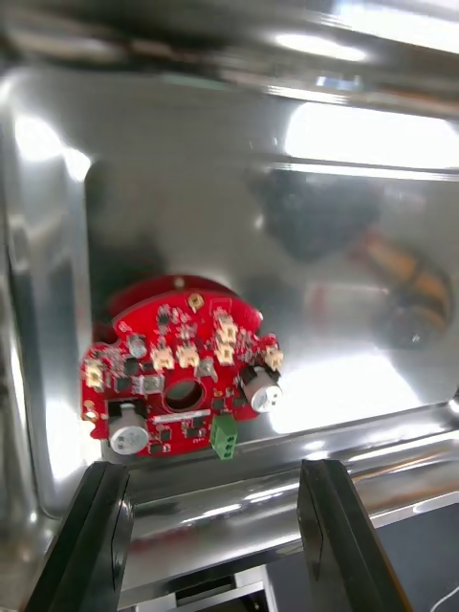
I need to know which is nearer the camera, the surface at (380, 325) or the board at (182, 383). Looks like the board at (182, 383).
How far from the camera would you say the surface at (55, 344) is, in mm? 159mm or so.
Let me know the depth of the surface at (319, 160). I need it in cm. Maybe 17.3cm.
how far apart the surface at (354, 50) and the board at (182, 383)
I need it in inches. That's roughly 6.5in.
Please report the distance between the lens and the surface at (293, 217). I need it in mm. 177mm from the camera.
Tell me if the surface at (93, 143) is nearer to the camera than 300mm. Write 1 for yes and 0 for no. 1
